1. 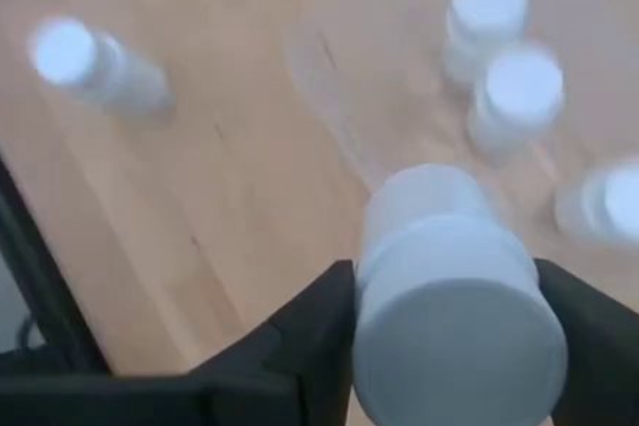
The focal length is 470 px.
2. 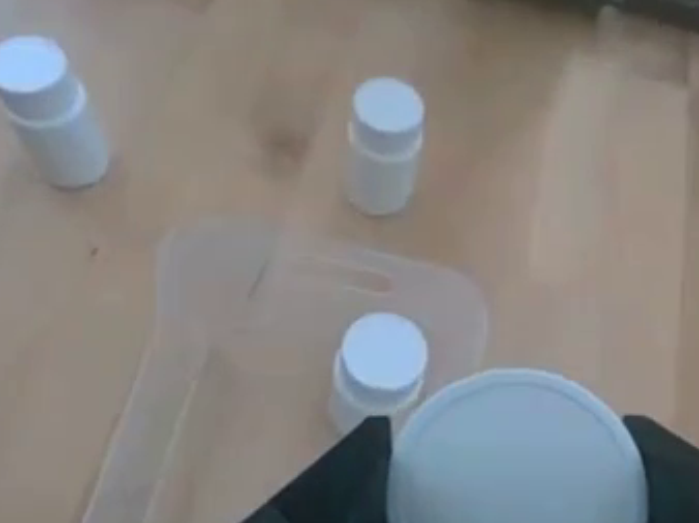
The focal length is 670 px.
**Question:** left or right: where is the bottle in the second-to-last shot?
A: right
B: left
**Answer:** B: left

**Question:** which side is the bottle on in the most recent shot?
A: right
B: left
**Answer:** B: left

